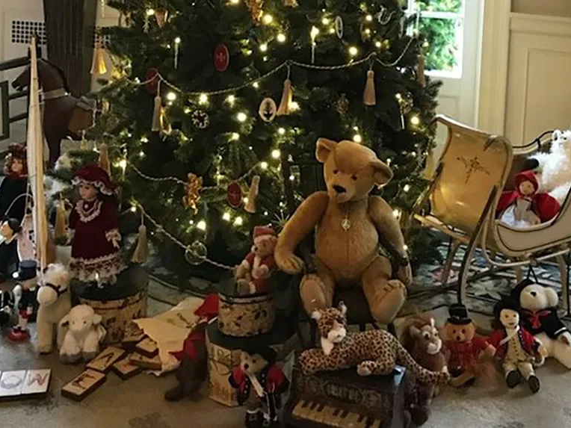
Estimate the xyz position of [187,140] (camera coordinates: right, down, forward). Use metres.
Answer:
(-0.36, -0.27, 3.52)

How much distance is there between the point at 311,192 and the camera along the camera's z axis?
334cm

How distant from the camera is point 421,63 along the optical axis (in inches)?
143

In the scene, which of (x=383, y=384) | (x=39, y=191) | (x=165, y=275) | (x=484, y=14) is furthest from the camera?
(x=484, y=14)

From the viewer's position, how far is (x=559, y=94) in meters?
4.46

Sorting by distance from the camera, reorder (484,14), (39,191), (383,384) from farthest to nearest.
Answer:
(484,14) > (39,191) > (383,384)

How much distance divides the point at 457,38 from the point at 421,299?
1679 mm

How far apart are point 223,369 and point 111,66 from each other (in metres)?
2.11

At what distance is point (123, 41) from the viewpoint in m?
3.62

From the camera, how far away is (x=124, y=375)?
9.92 feet

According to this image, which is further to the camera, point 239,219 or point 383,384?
point 239,219

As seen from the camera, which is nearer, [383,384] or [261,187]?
[383,384]

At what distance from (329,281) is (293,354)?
0.99 feet

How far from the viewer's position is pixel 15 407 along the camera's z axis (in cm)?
288

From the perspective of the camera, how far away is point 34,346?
323cm

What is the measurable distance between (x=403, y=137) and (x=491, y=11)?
1.16 metres

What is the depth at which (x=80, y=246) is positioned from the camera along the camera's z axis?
10.5 feet

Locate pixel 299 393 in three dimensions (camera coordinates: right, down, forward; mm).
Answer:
(38, 498, 2676)

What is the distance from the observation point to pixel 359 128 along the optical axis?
347cm

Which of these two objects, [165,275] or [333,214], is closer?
[333,214]

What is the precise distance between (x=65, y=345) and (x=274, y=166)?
97 centimetres

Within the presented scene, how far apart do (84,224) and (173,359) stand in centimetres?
54

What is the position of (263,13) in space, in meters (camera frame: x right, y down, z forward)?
(-0.08, -0.70, 3.37)
